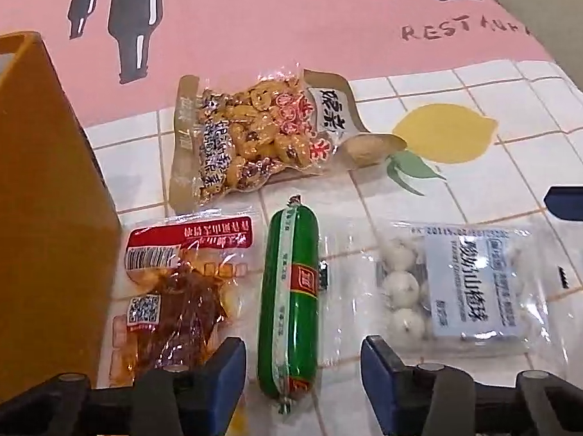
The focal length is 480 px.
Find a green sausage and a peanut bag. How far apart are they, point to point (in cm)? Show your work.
Green sausage: pixel (290, 299), depth ~ 18.0 cm
Peanut bag: pixel (262, 133), depth ~ 22.6 cm
Difference in the image plane ~ 7.5 cm
Depth difference = 22.6 - 18.0 = 4.6 cm
Straight-line distance = sqrt(difference in the image plane**2 + depth difference**2) = sqrt(7.5**2 + 4.6**2) = 8.8 cm
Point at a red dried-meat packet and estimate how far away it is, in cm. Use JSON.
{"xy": [176, 292], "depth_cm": 19.4}
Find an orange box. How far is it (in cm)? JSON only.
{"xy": [0, 216], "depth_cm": 11.3}
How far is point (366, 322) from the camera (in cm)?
19.9
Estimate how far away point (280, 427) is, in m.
0.174
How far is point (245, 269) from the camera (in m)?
0.205
